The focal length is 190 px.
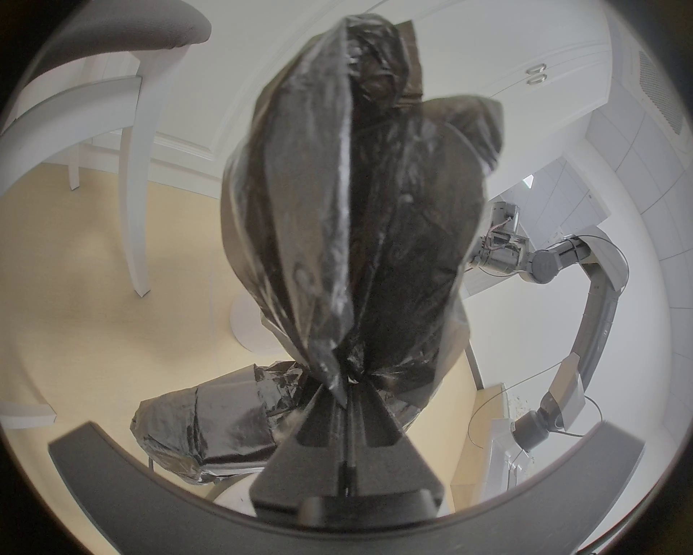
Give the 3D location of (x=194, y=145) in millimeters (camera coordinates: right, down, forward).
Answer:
(-360, -314, 309)

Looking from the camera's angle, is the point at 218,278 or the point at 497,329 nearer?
the point at 218,278

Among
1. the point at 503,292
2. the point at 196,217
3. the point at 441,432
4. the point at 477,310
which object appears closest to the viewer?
the point at 196,217

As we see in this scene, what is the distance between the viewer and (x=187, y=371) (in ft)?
0.889

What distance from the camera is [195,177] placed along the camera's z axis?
1.270 feet

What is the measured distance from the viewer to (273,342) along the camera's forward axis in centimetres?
43.3

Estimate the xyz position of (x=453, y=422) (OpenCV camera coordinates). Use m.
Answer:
(0.768, 1.038, 1.016)

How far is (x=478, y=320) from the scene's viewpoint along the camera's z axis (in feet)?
6.069

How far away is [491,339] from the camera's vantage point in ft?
5.647

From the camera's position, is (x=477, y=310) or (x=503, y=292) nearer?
(x=503, y=292)

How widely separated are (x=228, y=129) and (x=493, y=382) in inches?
110.31

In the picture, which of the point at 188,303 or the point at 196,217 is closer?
the point at 188,303

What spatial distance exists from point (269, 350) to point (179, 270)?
0.283 metres

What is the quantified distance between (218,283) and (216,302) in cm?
5.2

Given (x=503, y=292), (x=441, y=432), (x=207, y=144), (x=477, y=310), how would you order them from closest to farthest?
1. (x=207, y=144)
2. (x=441, y=432)
3. (x=503, y=292)
4. (x=477, y=310)

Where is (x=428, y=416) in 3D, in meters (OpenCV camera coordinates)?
(0.460, 0.774, 0.848)

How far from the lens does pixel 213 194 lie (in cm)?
46.1

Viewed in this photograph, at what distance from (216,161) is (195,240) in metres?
0.210

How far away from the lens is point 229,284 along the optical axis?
1.385 ft

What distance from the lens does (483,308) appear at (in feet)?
5.906

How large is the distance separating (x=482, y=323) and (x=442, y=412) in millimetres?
1296

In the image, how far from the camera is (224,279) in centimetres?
41.8

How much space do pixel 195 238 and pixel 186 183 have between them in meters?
0.175
